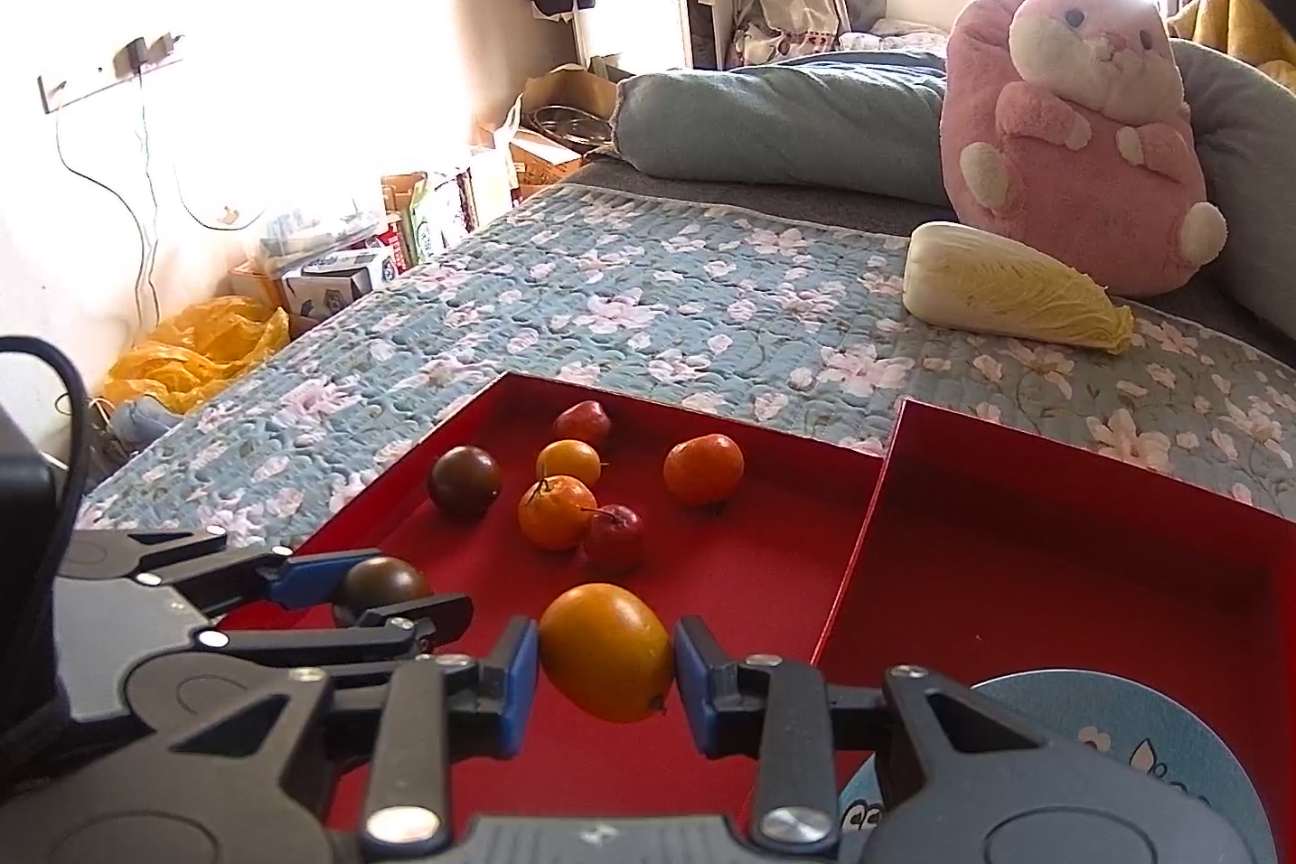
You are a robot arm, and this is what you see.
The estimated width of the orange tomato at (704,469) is 1.6 inches.
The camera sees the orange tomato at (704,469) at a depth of 13.1 inches.
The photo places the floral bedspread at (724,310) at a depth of 20.6 inches.
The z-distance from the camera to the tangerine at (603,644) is 5.6 inches.
